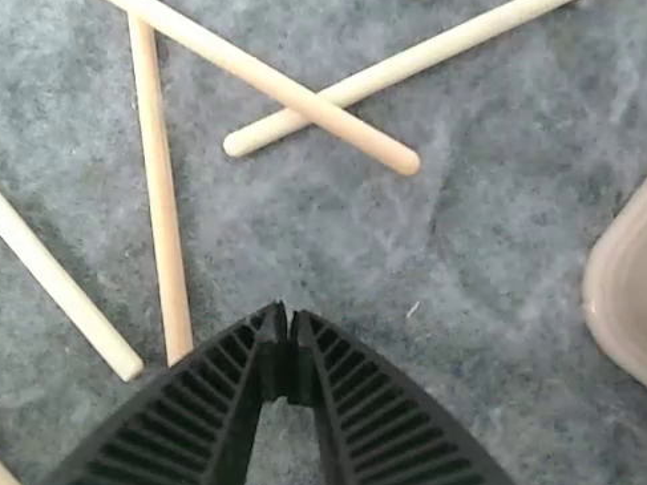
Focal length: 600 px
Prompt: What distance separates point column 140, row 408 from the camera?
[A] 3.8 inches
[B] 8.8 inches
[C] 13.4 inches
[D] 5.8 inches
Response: A

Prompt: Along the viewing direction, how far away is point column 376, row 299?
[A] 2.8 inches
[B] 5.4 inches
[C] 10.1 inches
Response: B

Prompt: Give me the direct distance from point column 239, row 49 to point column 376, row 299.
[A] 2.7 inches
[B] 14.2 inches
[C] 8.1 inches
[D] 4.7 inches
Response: A

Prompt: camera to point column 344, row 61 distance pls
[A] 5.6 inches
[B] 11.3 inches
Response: A

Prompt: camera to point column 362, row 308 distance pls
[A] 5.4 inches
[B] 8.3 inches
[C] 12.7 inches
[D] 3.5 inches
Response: A

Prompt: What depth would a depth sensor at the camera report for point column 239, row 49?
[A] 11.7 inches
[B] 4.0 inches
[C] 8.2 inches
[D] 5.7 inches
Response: D

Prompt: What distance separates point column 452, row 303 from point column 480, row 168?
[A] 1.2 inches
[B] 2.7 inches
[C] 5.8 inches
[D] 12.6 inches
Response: A

